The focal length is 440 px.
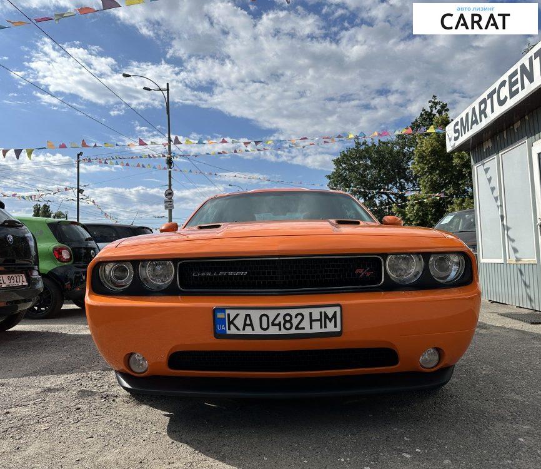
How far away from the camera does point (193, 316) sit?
205 centimetres

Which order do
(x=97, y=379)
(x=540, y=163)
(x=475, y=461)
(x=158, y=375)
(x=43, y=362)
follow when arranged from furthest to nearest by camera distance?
(x=540, y=163)
(x=43, y=362)
(x=97, y=379)
(x=158, y=375)
(x=475, y=461)

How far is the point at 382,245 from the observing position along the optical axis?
2174mm

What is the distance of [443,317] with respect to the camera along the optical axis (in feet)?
6.87

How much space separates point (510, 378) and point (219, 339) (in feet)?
7.32

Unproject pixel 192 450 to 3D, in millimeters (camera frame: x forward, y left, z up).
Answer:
(2031, 357, -991)

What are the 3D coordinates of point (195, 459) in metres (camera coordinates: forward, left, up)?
(1.95, 0.33, -0.99)

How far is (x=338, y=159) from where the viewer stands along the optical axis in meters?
45.4

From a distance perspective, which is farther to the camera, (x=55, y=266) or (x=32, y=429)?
(x=55, y=266)

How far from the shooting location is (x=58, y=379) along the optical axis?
3238 mm

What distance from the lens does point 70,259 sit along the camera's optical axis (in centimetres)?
671

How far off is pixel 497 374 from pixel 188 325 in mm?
2354

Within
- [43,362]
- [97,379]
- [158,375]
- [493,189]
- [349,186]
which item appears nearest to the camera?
[158,375]

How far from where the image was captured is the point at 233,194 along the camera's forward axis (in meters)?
4.05

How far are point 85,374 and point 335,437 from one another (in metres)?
2.11

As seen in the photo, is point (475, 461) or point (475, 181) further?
point (475, 181)

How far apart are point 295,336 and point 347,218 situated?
5.40 ft

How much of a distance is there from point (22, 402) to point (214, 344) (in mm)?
1558

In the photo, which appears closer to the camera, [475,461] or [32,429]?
[475,461]

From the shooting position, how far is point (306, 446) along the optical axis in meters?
2.02

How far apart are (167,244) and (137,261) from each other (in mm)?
169

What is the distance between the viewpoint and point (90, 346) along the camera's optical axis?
434cm

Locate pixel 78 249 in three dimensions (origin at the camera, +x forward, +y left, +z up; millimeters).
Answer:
(6879, 2987, -228)
